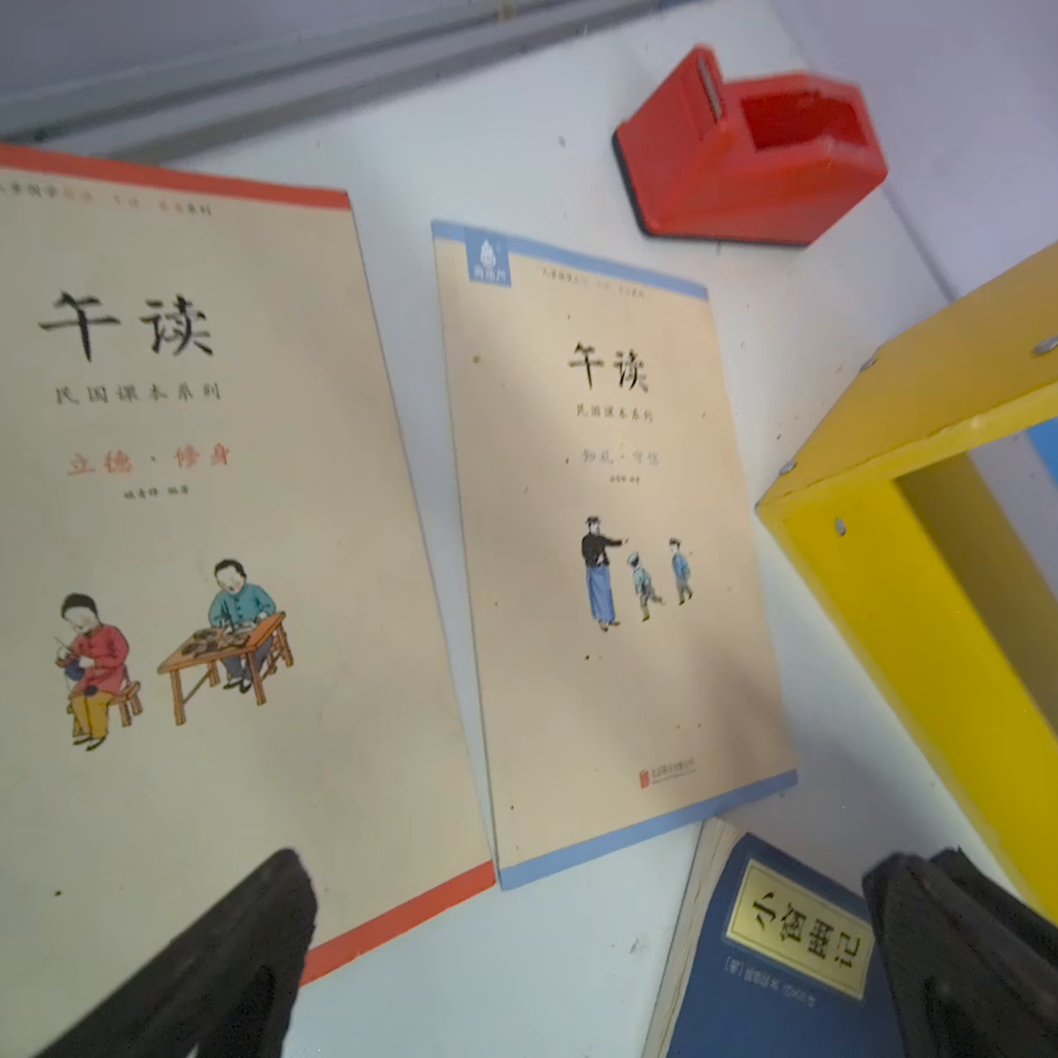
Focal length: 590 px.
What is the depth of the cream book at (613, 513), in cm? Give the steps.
True size ≈ 26.6 cm
Edge pixels: (585, 255), (649, 837)
Size in pixels = √((649 − 585)² + (837 − 255)²) = 586 px
Distance = focal length × true size ÷ size in pixels = 590 × 26.6 ÷ 586 = 26.8 cm
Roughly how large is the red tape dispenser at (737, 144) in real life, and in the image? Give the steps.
True size ≈ 15.7 cm
Edge pixels: (614, 137), (882, 154)
Size in pixels = √((882 − 614)² + (154 − 137)²) = 269 px
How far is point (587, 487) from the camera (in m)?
0.279
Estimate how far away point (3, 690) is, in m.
0.164
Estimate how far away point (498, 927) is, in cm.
21.7
